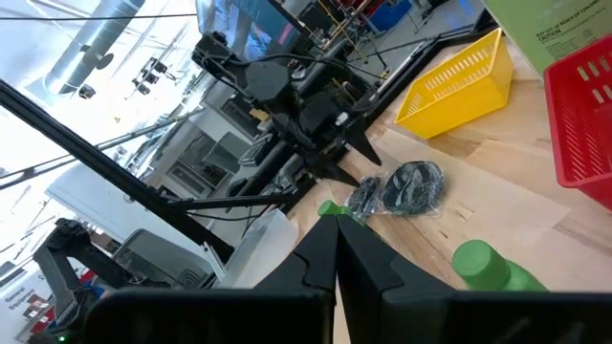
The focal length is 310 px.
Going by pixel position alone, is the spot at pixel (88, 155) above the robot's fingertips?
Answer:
yes
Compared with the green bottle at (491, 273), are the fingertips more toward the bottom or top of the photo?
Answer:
top
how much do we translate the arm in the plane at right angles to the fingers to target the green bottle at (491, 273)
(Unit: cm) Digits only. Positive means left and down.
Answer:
(-8.1, 4.4)
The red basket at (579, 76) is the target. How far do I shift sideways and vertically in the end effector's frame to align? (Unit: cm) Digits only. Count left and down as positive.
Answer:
(-22.9, -4.1)
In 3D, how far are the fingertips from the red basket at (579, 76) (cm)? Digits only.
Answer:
29.9
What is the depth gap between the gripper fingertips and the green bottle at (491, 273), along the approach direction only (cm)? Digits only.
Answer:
2.9
